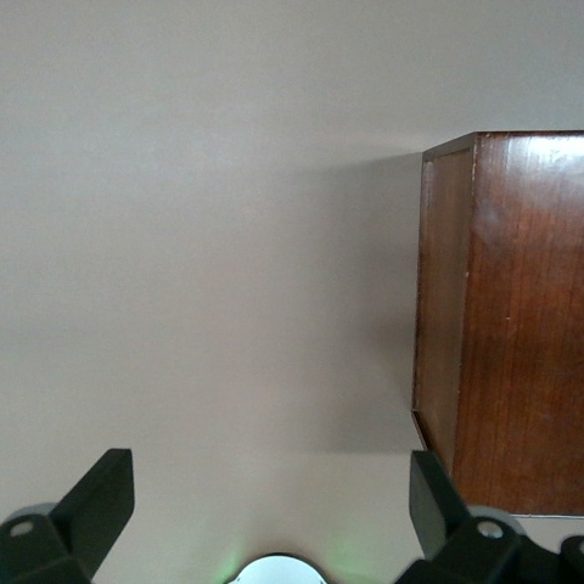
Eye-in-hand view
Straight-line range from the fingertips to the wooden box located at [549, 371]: 0.332 metres.
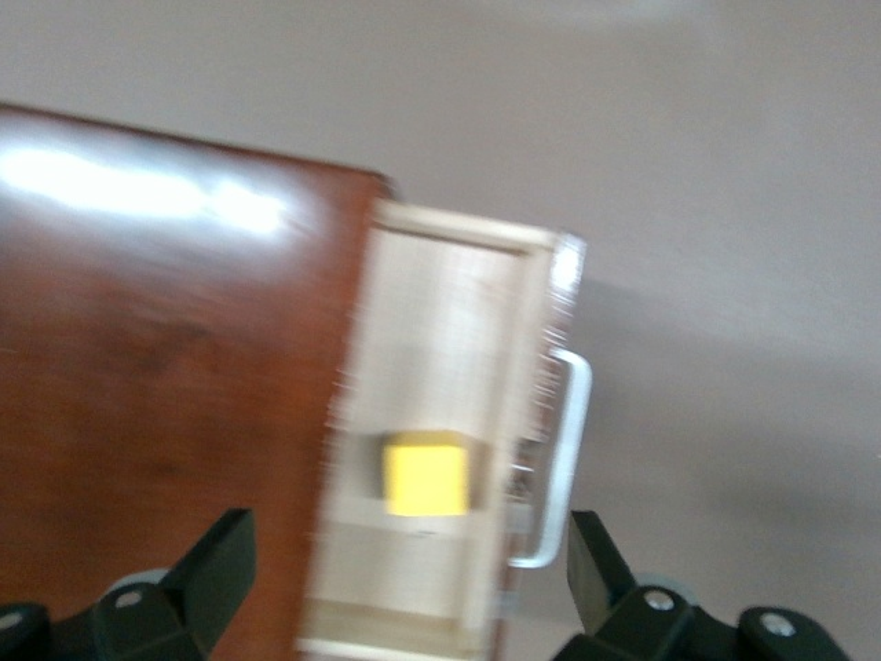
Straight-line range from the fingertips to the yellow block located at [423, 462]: 0.215 metres.
